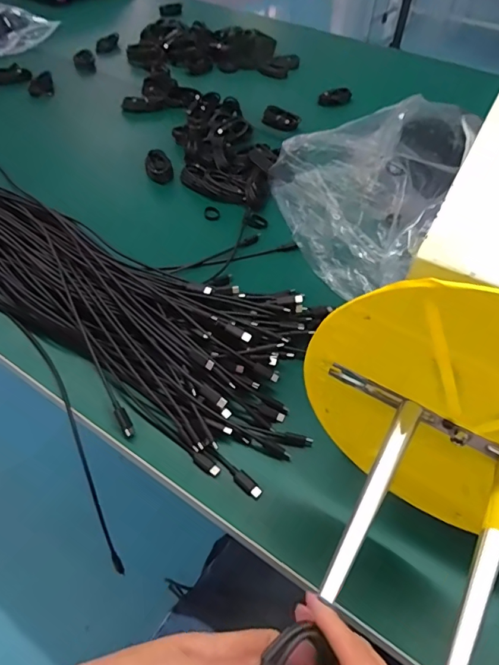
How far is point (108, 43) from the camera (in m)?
1.083
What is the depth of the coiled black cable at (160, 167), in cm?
73.4
